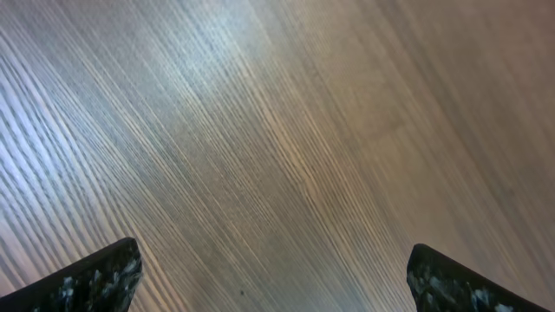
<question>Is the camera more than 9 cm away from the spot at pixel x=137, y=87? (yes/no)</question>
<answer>yes</answer>
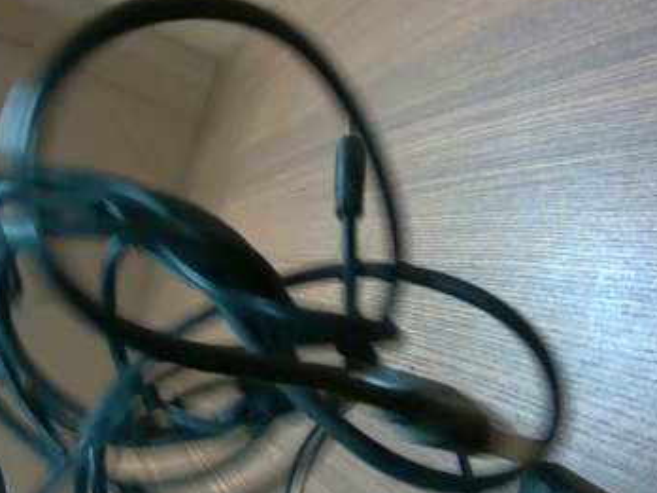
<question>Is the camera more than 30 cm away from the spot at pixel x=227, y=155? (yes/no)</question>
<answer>yes</answer>
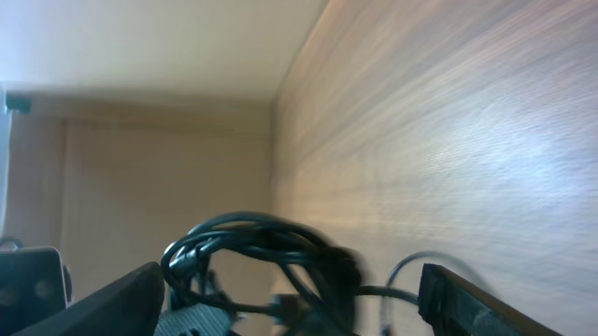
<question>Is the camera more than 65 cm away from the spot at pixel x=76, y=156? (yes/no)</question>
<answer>yes</answer>
